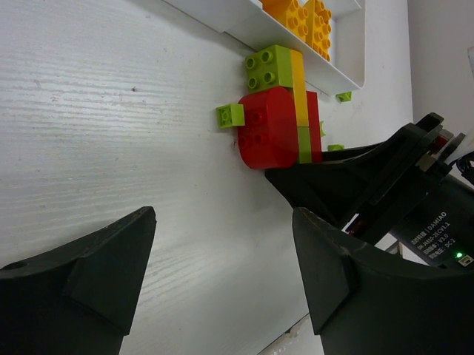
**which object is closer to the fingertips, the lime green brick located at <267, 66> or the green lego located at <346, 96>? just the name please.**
lime green brick

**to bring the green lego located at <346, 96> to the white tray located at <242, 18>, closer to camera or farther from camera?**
closer

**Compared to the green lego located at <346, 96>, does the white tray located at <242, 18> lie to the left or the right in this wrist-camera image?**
left

